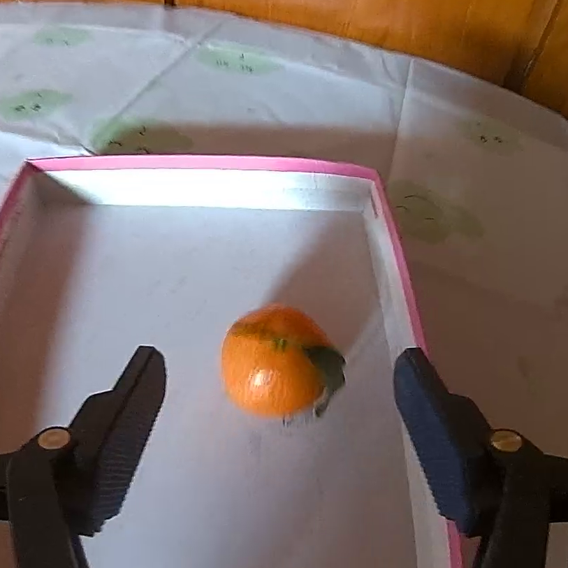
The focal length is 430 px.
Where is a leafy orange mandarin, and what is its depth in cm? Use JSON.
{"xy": [275, 360], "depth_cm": 13.8}
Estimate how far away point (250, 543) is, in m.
0.125
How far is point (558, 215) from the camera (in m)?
0.260
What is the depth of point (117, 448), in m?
0.075
